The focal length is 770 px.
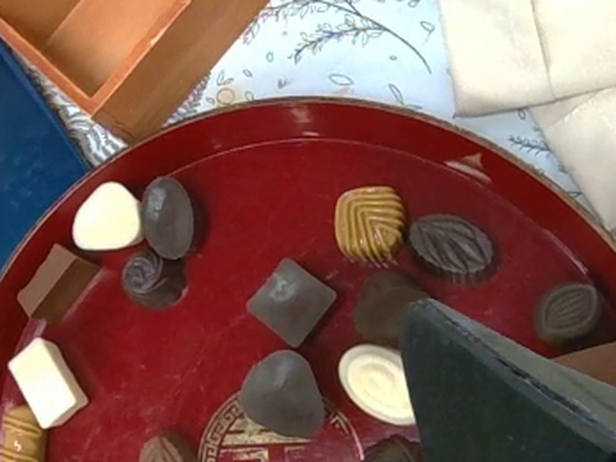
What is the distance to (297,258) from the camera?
329 millimetres

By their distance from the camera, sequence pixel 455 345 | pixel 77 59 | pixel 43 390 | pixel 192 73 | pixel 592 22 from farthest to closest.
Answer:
pixel 77 59 → pixel 192 73 → pixel 43 390 → pixel 592 22 → pixel 455 345

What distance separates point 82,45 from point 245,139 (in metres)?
0.111

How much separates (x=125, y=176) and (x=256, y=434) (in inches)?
5.01

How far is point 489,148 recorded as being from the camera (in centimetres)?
29.8

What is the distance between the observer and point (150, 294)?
0.330m

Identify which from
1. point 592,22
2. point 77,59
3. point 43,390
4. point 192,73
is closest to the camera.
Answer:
point 592,22

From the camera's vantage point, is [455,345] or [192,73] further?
[192,73]

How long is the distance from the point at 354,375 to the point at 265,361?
0.113 ft

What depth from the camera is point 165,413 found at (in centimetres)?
32.9

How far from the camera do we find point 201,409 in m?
0.325

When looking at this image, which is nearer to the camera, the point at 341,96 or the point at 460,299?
the point at 460,299

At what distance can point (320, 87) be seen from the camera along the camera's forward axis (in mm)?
349

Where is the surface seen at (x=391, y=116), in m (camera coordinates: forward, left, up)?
(0.315, -0.032, 0.046)

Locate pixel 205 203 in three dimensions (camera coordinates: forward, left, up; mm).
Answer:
(344, 47, 12)

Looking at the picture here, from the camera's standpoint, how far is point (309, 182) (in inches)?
13.19

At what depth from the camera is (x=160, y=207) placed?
1.070 ft

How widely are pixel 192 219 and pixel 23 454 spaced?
0.130 meters

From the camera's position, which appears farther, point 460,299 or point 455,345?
point 460,299

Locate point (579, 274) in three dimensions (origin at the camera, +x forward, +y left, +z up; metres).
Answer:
(0.299, -0.097, -0.016)

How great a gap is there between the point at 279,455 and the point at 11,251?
0.168m

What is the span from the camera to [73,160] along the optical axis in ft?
1.219

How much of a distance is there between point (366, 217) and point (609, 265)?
86 mm
